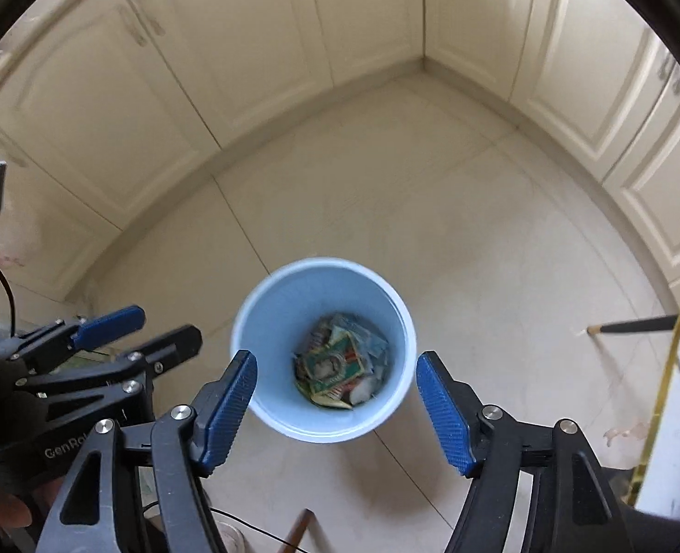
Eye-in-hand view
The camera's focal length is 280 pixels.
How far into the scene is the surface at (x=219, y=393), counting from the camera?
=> The surface at (x=219, y=393) sits about 8.7 cm away.
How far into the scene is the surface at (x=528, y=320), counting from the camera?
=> The surface at (x=528, y=320) sits about 50.0 cm away.
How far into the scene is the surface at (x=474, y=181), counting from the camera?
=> The surface at (x=474, y=181) sits about 64.2 cm away.
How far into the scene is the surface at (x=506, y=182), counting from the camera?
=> The surface at (x=506, y=182) sits about 62.6 cm away.
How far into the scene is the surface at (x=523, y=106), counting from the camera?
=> The surface at (x=523, y=106) sits about 62.0 cm away.
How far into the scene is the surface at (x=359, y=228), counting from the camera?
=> The surface at (x=359, y=228) sits about 63.9 cm away.
